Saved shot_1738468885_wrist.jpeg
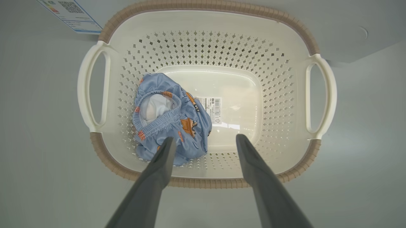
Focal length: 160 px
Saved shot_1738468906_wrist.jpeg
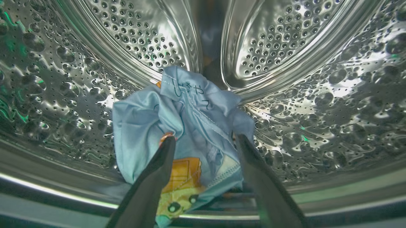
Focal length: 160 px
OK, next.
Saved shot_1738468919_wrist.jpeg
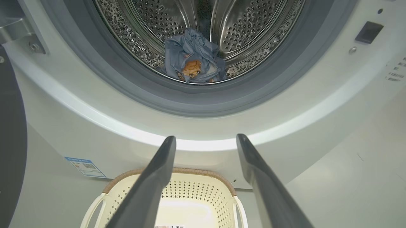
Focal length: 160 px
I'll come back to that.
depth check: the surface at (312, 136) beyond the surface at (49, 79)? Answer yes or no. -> yes
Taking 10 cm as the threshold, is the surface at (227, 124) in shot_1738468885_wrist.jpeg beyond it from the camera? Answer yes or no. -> yes
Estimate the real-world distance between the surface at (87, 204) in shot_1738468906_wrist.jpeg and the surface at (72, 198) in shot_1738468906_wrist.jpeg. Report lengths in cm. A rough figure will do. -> 1 cm
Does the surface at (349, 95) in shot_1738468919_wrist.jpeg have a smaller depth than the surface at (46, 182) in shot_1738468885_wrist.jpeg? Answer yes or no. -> yes
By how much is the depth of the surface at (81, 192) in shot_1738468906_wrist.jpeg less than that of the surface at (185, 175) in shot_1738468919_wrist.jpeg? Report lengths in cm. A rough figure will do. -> 24 cm
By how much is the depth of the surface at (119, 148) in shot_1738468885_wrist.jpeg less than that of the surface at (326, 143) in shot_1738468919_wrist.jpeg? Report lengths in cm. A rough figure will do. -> 7 cm
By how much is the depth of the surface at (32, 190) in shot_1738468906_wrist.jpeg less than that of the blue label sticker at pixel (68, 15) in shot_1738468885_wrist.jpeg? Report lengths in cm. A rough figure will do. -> 15 cm
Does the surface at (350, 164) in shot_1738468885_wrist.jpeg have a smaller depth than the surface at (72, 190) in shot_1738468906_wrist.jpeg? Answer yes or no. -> no
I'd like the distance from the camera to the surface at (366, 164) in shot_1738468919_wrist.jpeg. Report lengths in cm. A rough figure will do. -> 68 cm
